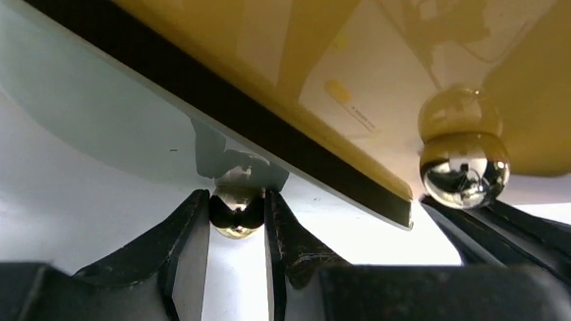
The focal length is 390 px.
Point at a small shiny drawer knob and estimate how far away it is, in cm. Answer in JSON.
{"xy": [465, 167], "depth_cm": 10.4}
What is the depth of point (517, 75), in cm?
8.1
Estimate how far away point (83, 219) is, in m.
0.162
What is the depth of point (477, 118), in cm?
9.8
